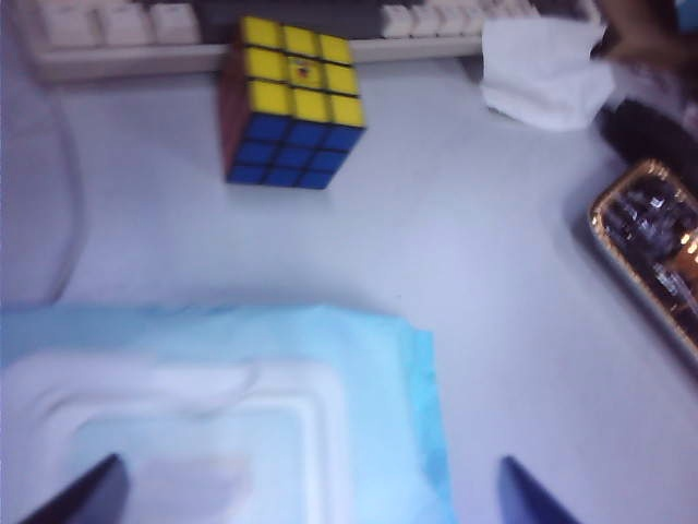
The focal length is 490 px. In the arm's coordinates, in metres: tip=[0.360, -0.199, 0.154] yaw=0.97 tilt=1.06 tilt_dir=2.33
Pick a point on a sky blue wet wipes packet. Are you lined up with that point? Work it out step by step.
Sky blue wet wipes packet: at (218, 437)
Spot straight below the gripper: (239, 496)
Gap right in the image ≈ -0.010 m
Gap up in the image ≈ 0.016 m
Image right, in the arm's axes = (cos(yaw), sin(yaw)) = (cos(0.97), sin(0.97)) = (0.565, 0.825)
Image up, in the arm's axes = (-sin(yaw), cos(yaw)) = (-0.825, 0.565)
Move = gap right × image right + gap up × image up = -0.010 × (0.565, 0.825) + 0.016 × (-0.825, 0.565) = (-0.019, 0.001) m
New position = tip + move = (0.360, -0.199) + (-0.019, 0.001) = (0.341, -0.198) m
Length of the move = √((-0.019)² + 0.001²) = 0.019 m
Lined up (within 0.02 m)? 0.019 < 0.02, so yes
